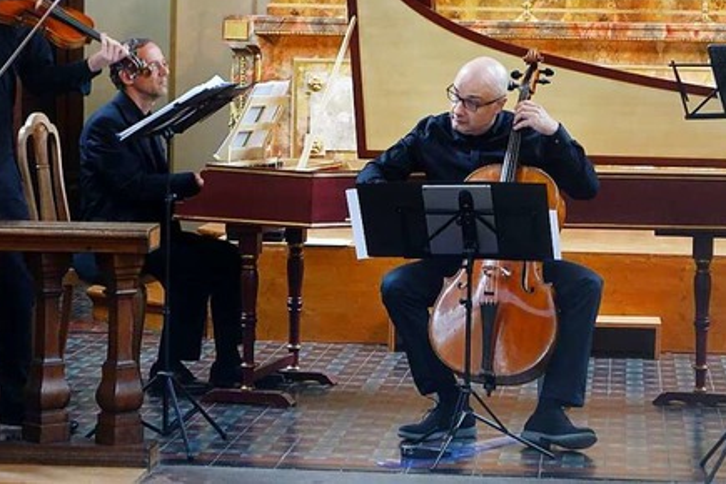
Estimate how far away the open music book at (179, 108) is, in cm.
468.8
